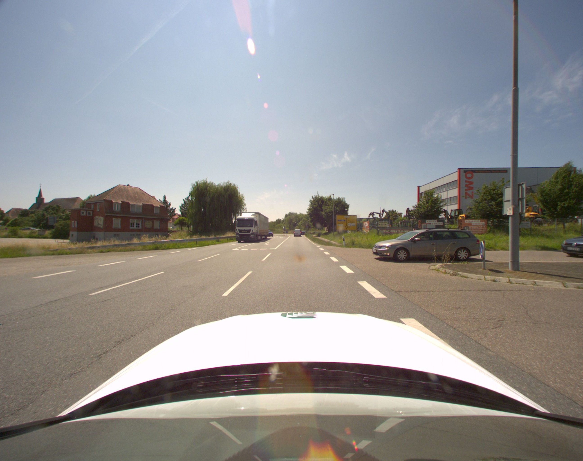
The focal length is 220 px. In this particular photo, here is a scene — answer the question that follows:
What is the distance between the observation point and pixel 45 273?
8246 mm

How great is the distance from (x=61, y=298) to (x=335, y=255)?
10.7m

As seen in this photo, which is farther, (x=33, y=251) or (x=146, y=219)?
(x=146, y=219)

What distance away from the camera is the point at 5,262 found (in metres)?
13.0

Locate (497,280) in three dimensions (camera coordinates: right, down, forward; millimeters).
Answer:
(5791, 1454, 6262)

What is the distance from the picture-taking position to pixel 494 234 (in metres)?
23.1

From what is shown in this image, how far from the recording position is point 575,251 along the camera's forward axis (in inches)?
407

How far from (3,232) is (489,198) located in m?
118

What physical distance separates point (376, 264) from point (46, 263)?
16899 millimetres

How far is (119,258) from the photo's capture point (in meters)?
12.7

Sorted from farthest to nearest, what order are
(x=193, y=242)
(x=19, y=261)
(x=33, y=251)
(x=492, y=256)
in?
(x=193, y=242) > (x=33, y=251) > (x=19, y=261) > (x=492, y=256)

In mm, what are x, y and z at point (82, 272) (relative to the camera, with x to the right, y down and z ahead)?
(-8170, 1642, 8355)

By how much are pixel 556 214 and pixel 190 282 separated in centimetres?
3776

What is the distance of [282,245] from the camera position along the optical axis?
2140 centimetres

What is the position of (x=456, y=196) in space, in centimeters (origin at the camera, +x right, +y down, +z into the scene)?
(3578, -720, 4848)

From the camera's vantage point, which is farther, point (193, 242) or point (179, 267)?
point (193, 242)

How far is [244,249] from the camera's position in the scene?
56.2 feet

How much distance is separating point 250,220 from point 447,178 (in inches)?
1909

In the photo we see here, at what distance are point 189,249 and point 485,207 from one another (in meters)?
31.2

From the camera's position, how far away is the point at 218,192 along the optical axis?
50.3 meters

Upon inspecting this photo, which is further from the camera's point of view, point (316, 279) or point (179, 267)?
point (179, 267)

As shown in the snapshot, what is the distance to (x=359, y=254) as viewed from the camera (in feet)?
42.1

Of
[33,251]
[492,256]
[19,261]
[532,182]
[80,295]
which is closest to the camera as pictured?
[80,295]
